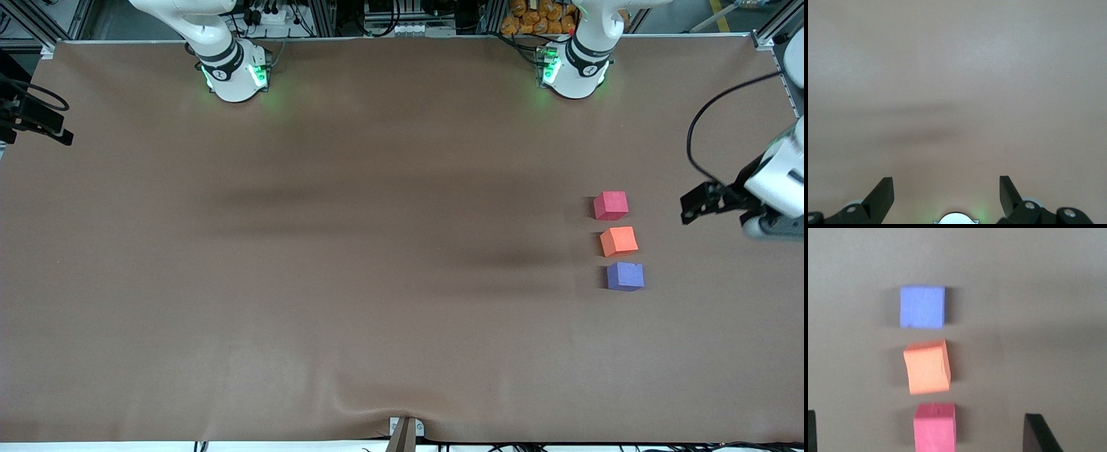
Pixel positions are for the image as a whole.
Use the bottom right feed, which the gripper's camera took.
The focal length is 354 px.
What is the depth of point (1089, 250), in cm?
54.5
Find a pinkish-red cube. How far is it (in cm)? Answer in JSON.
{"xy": [934, 428], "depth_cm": 52.5}
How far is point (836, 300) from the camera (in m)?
0.578
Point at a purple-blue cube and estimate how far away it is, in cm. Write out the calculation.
Pixel: (921, 307)
Edges: (900, 307), (944, 307)
Apparent size = 944 - 900 = 44 px
Real size ≈ 6.4 cm
Depth = focal length * real size / apparent size = 354 * 6.4 / 44 = 51.5 cm
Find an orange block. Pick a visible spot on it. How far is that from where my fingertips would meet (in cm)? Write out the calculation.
Where the fingertips would meet: pixel (920, 433), depth ≈ 16.4 cm
Orange block: pixel (927, 367), depth ≈ 51.7 cm
Ahead = object depth - fingertip depth = 51.7 - 16.4 = 35.3 cm
Right of the fingertips ≈ -1.2 cm
Down from the fingertips ≈ 3.7 cm
Distance = sqrt(ahead^2 + right^2 + down^2) = sqrt(35.3^2 + (-1.2)^2 + 3.7^2) = 35.5 cm
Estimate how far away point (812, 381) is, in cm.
59.3
